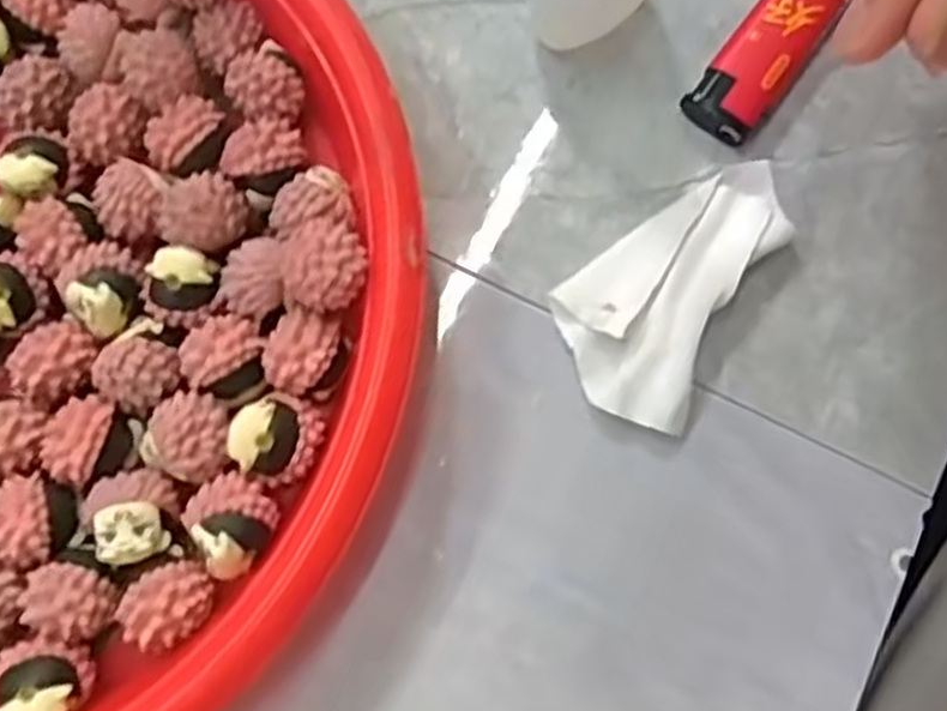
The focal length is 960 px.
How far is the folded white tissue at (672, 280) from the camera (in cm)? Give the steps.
Edge pixels: (765, 160), (620, 418)
Physical span ≈ 7.2 cm
Span in the image = √((765 - 620)² + (418 - 160)²) = 296 px
Distance = focal length × physical span / span in the image = 960 × 7.2 / 296 = 23.4 cm
